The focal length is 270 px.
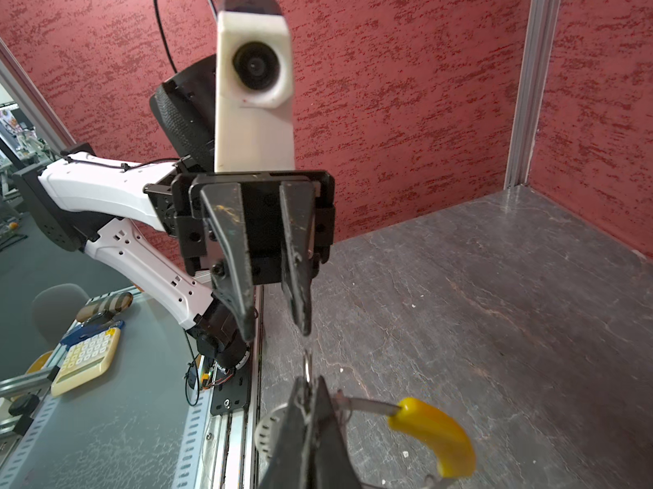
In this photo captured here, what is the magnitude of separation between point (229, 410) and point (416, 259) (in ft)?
1.537

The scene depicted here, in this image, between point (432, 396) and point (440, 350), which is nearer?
point (432, 396)

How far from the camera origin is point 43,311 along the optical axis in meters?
0.900

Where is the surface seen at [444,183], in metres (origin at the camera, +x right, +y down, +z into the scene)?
(0.316, -0.155, 0.774)

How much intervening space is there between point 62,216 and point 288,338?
1.353 feet

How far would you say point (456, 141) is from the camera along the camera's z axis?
71.1cm

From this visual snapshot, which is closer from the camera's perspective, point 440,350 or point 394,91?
point 440,350

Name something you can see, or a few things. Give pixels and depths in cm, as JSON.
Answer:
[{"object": "grey table", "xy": [120, 423], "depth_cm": 49.8}, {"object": "cream calculator", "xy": [87, 360], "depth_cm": 59.9}]

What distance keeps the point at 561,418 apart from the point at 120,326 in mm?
891

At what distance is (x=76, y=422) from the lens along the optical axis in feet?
1.694

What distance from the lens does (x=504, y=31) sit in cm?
59.3

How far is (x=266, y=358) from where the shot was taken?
537 mm

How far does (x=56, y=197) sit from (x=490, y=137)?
34.43 inches

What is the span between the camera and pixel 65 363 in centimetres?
60.6

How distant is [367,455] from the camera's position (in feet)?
1.286

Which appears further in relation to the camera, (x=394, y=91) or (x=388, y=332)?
(x=394, y=91)

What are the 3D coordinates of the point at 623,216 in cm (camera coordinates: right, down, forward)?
(55.6, -5.0, 56.5)

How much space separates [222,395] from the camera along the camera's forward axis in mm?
489
